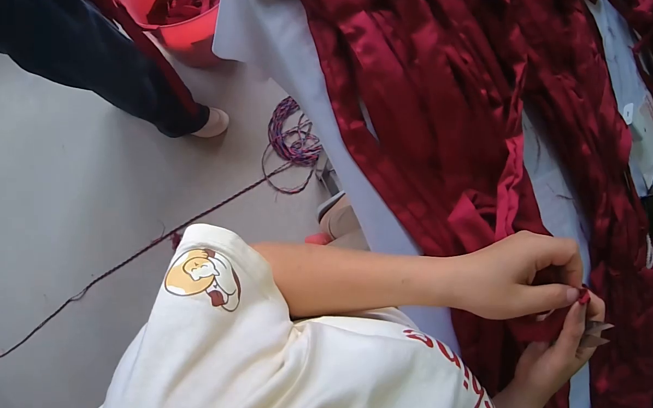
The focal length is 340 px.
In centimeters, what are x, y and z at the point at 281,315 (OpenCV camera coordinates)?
(-3.2, 8.5, 24.4)

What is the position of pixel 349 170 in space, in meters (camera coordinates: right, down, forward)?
(0.027, -0.038, 0.379)

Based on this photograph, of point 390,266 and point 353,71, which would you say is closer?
point 390,266

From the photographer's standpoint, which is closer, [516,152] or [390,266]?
[390,266]

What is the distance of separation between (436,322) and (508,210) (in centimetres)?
16.2

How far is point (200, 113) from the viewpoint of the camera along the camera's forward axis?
1.008 metres

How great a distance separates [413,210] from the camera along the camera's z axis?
0.375 m

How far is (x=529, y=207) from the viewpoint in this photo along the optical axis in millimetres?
373

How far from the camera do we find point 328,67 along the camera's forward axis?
1.202 feet

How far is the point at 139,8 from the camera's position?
90.7cm

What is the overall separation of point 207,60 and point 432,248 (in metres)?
1.034

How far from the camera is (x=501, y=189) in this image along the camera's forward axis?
33.4cm

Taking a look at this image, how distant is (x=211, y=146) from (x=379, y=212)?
35.57 inches

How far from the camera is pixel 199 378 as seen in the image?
136mm

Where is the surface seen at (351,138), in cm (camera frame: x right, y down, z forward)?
(2.9, -7.2, 36.9)

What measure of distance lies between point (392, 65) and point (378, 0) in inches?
3.48

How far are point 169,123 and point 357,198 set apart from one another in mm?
847

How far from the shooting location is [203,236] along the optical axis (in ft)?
0.724

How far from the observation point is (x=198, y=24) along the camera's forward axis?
3.519 feet

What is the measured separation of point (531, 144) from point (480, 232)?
189mm
